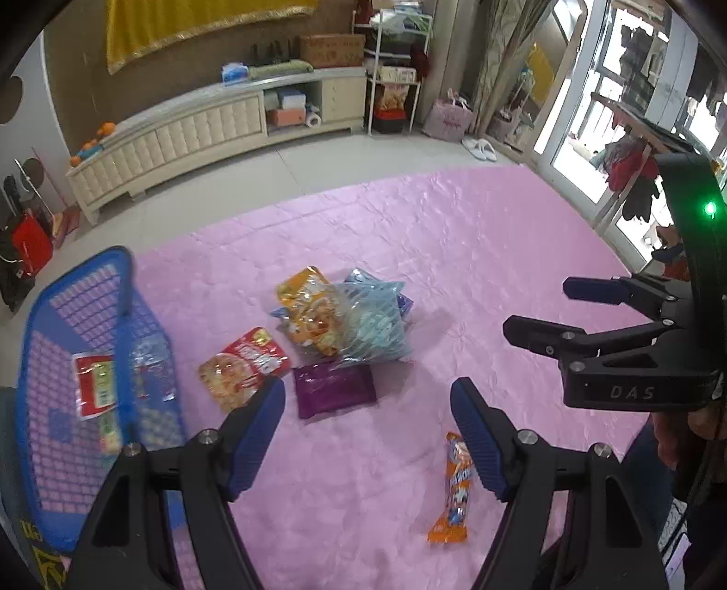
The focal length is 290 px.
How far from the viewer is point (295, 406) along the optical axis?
0.25 m

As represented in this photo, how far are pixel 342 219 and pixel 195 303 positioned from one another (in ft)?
0.77

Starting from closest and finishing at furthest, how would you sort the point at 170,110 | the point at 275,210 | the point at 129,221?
the point at 275,210
the point at 170,110
the point at 129,221

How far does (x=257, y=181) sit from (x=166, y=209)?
1.523 ft

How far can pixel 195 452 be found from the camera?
0.06 meters

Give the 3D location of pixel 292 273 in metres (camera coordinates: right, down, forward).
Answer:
(-0.087, -0.026, 0.341)

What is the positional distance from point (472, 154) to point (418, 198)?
4.621 feet

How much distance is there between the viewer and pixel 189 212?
104.5cm

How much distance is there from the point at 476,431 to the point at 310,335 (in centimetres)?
20.7

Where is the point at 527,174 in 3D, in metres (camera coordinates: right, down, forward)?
(0.403, -0.303, 0.571)

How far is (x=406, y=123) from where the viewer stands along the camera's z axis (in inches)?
61.19

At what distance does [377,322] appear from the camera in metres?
0.26

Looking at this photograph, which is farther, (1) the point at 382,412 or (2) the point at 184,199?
(2) the point at 184,199

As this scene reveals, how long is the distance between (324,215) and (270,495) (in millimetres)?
363

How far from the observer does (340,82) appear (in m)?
1.21

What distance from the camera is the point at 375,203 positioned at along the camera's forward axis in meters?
0.43

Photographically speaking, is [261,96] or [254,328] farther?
[261,96]

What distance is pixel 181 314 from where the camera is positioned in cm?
29.6

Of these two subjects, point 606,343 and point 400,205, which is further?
point 400,205

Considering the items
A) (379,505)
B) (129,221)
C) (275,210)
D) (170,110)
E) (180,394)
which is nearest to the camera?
(379,505)

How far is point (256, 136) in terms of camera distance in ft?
4.09

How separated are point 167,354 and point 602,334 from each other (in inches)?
14.20

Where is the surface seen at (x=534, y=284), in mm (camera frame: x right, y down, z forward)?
(249, -17, 361)
